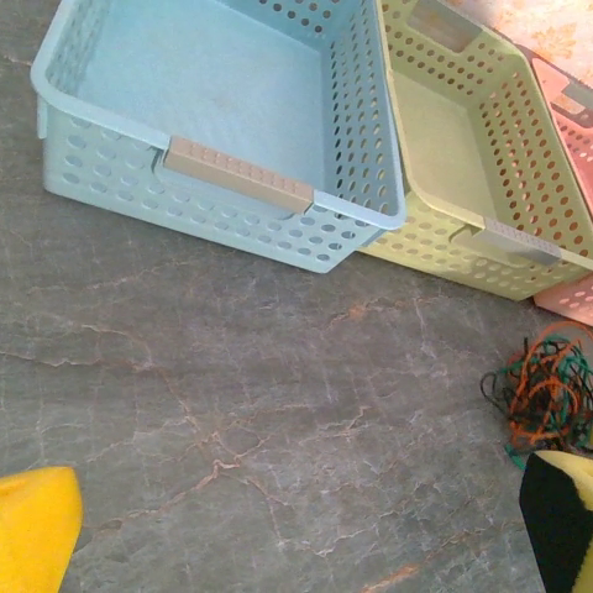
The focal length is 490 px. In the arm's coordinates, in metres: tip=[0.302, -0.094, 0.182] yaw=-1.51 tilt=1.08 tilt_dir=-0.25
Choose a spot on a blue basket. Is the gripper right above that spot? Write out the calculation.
Blue basket: pixel (229, 122)
Where the gripper would land: (119, 542)
Offset right in the image ≈ 0.027 m
Offset up in the image ≈ 0.293 m
Image right, in the arm's axes = (cos(yaw), sin(yaw)) = (cos(-1.51), sin(-1.51)) = (0.061, -0.998)
Image up, in the arm's axes = (-sin(yaw), cos(yaw)) = (0.998, 0.061)
Move = offset right · image right + offset up · image up = 0.027 · (0.061, -0.998) + 0.293 · (0.998, 0.061) = (0.294, -0.009) m
New position = tip + move = (0.302, -0.094) + (0.294, -0.009) = (0.596, -0.103) m
Distance to move = √(0.294² + (-0.009)²) = 0.294 m
Lined up (within 0.02 m)? 0.294 ≥ 0.02, so no
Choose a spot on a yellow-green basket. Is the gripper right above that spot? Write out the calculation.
Yellow-green basket: pixel (500, 225)
Where the gripper would land: (119, 542)
Offset right in the image ≈ 0.203 m
Offset up in the image ≈ 0.199 m
Image right, in the arm's axes = (cos(yaw), sin(yaw)) = (cos(-1.51), sin(-1.51)) = (0.061, -0.998)
Image up, in the arm's axes = (-sin(yaw), cos(yaw)) = (0.998, 0.061)
Move = offset right · image right + offset up · image up = 0.203 · (0.061, -0.998) + 0.199 · (0.998, 0.061) = (0.211, -0.190) m
New position = tip + move = (0.302, -0.094) + (0.211, -0.190) = (0.513, -0.284) m
Distance to move = √(0.211² + (-0.190)²) = 0.284 m
Lined up (within 0.02 m)? 0.284 ≥ 0.02, so no
